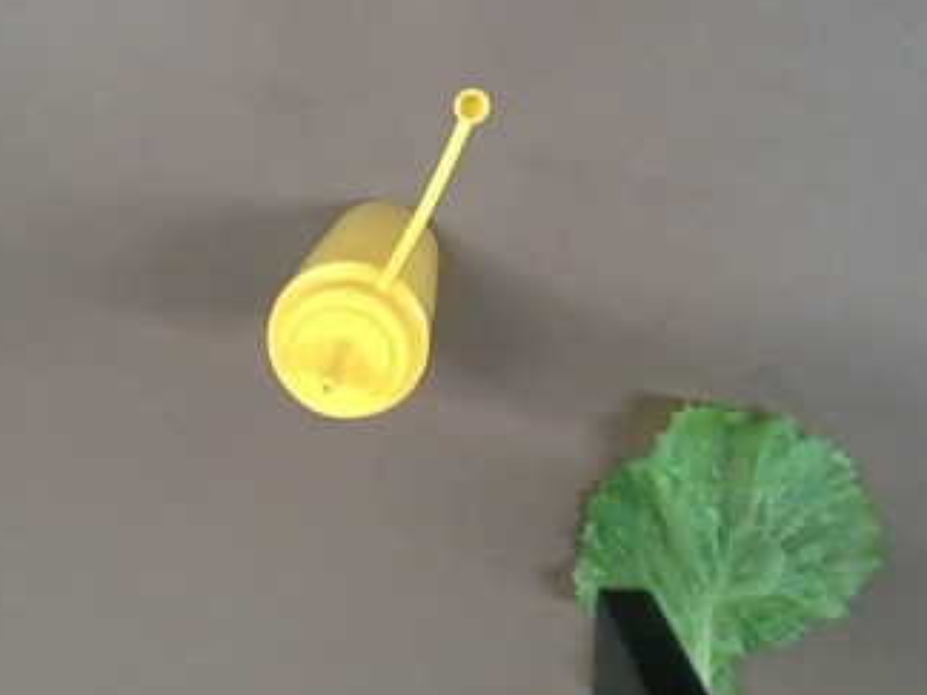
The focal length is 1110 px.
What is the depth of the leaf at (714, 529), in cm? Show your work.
Real size ≈ 10.1 cm
Edge pixels: (641, 456), (809, 624)
Size in pixels = √((809 − 641)² + (624 − 456)²) = 238 px
Distance = focal length × real size / size in pixels = 1110 × 10.1 / 238 = 47.1 cm
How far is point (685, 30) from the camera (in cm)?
43.7
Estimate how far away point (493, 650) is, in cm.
48.2
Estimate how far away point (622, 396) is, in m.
0.46
